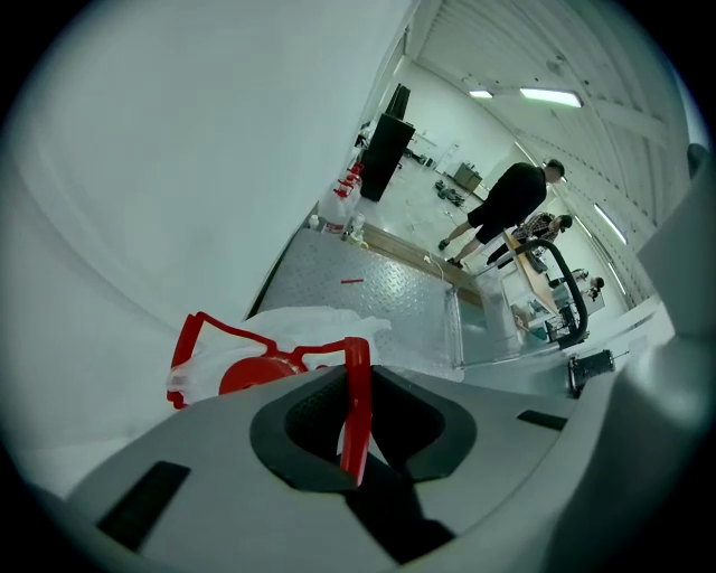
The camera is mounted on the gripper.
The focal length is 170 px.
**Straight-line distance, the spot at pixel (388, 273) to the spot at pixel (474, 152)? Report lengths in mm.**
about 6445 mm

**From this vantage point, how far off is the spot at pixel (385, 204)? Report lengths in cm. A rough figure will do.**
about 231 cm

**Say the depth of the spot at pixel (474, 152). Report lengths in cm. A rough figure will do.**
about 401 cm

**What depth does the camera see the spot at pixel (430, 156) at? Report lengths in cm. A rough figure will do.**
about 452 cm

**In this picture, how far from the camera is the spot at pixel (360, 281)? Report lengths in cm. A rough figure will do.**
about 85 cm

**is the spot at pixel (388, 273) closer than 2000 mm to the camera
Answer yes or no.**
yes

